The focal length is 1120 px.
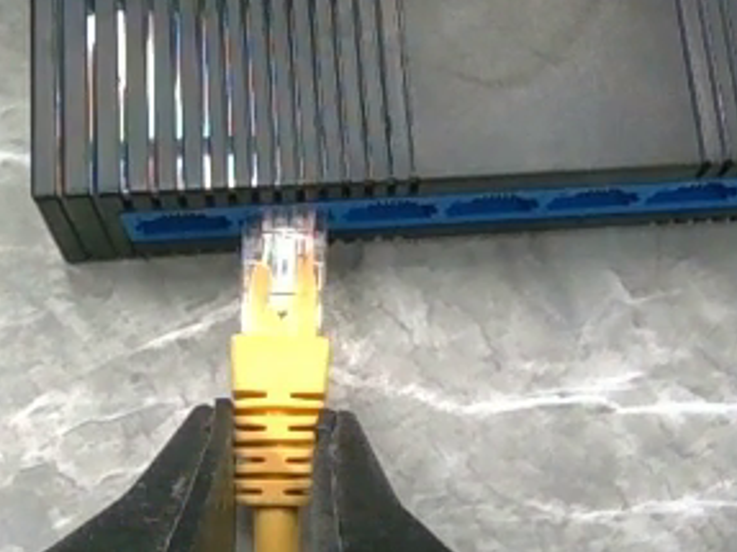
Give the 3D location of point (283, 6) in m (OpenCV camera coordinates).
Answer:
(-0.012, -0.037, 0.152)

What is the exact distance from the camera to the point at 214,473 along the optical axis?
0.118 meters

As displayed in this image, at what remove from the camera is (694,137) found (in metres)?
0.151

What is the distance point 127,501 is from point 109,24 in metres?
0.071

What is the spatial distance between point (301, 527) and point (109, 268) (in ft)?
0.172

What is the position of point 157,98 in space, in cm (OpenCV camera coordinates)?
(-2.8, -2.3, 14.7)

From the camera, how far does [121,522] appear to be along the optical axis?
0.101m

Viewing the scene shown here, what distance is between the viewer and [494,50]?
5.99 inches

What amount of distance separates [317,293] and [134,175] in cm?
2.8

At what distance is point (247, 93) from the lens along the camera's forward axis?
148 mm

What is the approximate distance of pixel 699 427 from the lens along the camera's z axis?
0.168 meters

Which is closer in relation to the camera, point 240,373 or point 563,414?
point 240,373

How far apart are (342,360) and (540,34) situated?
5.5 centimetres

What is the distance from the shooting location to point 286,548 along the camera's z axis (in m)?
0.142

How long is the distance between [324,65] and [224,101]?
0.014 metres

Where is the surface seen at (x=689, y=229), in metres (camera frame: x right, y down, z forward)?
(0.050, -0.007, 0.177)

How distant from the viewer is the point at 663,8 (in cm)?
15.6

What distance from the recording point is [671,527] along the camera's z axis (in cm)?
16.4

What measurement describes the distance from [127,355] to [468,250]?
5.4cm
